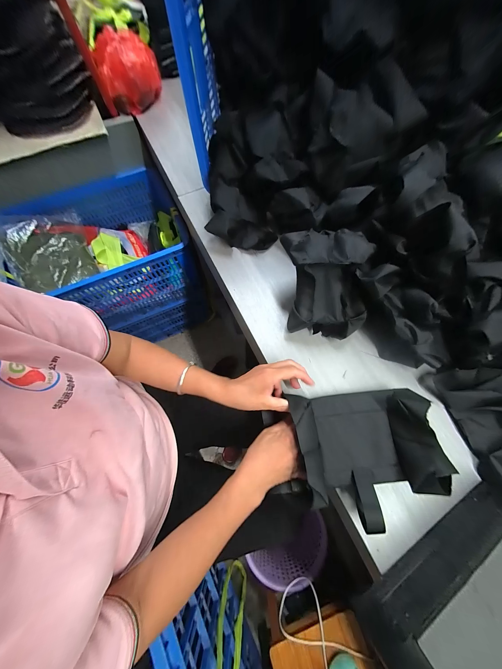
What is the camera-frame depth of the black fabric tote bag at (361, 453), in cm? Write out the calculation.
Edges: (305, 471), (458, 471)
Actual span across the line of sight ≈ 23.8 cm
Span in pixels = 458 − 305 = 153 px
Focal length ≈ 210 px
Depth = focal length × actual span / span in pixels = 210 × 23.8 / 153 = 32.7 cm
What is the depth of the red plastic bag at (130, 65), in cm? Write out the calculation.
Edges: (106, 25), (141, 113)
Actual span across the line of sight ≈ 29.7 cm
Span in pixels = √((141 − 106)² + (113 − 25)²) = 95 px
Depth = focal length × actual span / span in pixels = 210 × 29.7 / 95 = 65.7 cm
